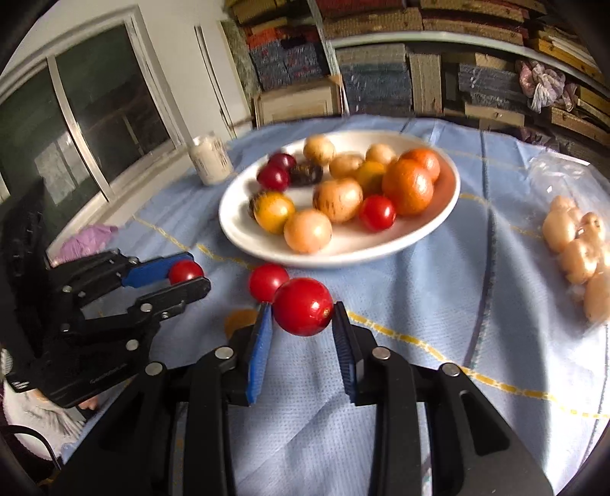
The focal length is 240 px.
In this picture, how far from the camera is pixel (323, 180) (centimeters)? 28.5 cm.
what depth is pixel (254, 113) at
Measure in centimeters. 145.1 cm.
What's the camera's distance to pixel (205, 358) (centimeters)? 7.2 cm.
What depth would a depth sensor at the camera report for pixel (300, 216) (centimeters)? 18.7 cm.
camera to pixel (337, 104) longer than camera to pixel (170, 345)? Yes.
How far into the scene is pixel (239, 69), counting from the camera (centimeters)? 123.6 cm.
